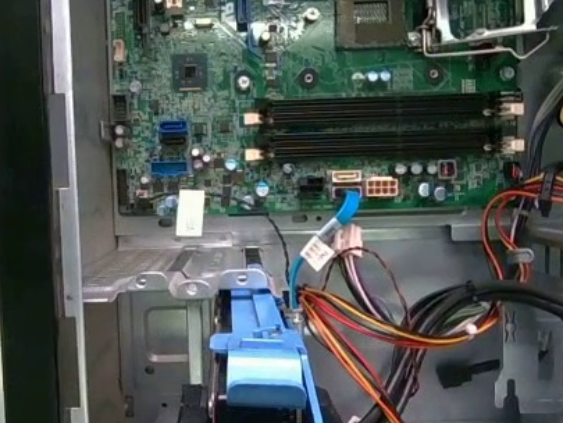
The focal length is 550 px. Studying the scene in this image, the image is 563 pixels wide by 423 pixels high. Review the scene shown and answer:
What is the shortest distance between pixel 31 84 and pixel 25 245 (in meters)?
0.054

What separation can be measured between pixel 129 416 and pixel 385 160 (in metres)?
0.231

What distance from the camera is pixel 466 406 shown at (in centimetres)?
37.3

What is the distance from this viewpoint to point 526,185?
325 millimetres

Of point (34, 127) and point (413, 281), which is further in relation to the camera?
point (413, 281)

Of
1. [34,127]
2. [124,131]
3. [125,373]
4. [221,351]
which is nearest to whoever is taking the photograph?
[221,351]

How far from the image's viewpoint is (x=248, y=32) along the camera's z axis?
0.331m

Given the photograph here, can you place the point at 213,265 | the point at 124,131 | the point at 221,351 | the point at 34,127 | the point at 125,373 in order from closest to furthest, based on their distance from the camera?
the point at 221,351
the point at 34,127
the point at 213,265
the point at 124,131
the point at 125,373

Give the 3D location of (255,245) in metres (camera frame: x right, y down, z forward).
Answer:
(-0.017, 0.021, 0.349)

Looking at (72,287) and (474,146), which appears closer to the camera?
(72,287)

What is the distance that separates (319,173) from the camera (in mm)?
338

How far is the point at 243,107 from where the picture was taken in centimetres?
33.5

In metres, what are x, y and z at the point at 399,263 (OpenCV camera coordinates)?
(0.074, 0.033, 0.359)

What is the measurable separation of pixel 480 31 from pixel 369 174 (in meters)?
0.103

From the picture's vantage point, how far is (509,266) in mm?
344

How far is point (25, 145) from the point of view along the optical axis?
174 millimetres

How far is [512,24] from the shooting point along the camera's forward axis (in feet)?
1.119

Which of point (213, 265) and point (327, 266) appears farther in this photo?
point (327, 266)

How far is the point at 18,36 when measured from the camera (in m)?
0.172

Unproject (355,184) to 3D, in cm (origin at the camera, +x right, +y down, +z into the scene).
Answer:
(4.4, -1.6, 33.7)

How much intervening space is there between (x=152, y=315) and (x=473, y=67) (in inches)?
9.98

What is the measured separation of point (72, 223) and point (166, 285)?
0.040 metres

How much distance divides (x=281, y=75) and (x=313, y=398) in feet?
0.793
